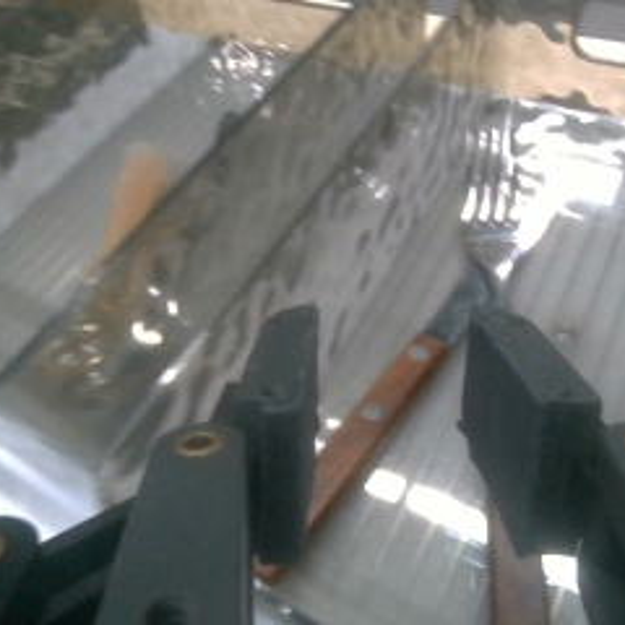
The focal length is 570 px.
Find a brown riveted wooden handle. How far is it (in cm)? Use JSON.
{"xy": [516, 582], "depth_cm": 16.3}
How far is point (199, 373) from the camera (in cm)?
14.2
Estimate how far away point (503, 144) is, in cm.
27.5
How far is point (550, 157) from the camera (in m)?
0.266
